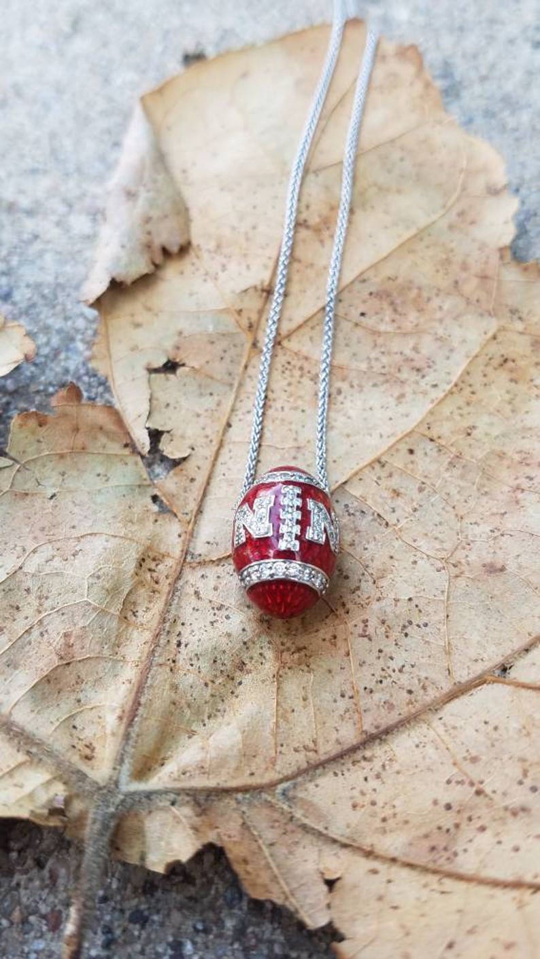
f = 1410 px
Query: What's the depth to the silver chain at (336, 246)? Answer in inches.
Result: Roughly 8.1 inches from the viewpoint.
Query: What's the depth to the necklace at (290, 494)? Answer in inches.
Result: Roughly 7.2 inches from the viewpoint.
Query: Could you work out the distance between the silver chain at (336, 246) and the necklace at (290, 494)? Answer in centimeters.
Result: 4.4 centimeters
